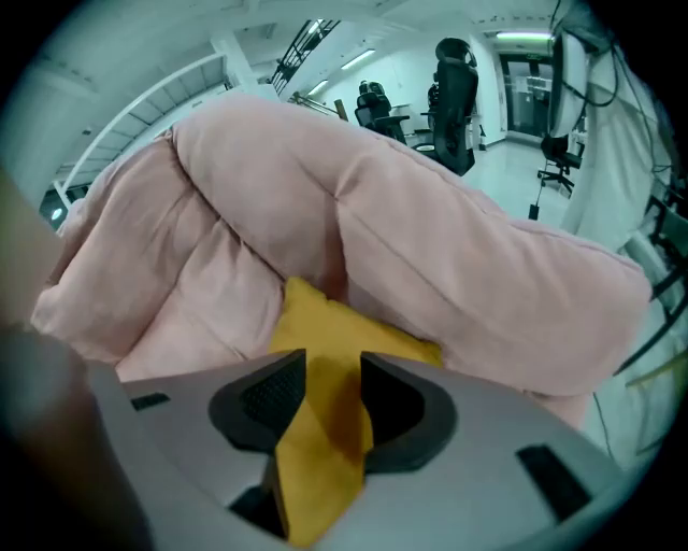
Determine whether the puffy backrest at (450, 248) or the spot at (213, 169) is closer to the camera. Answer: The puffy backrest at (450, 248) is the nearer one.
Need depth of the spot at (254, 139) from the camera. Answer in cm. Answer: I'd say 13.8 centimetres.
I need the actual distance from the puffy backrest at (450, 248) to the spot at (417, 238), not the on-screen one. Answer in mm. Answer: roughly 28 millimetres
